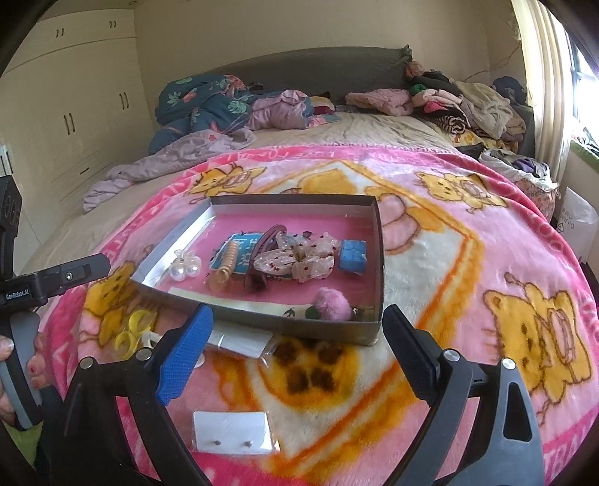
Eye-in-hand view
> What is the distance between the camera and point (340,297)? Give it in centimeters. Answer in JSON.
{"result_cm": 20.1}
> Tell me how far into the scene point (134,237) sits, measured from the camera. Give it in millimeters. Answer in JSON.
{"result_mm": 401}
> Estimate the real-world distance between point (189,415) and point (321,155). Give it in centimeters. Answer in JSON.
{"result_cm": 66.0}
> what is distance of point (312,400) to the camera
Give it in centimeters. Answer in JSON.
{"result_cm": 16.4}
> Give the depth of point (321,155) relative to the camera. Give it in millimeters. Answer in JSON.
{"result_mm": 633}
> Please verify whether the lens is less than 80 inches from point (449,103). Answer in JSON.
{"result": true}
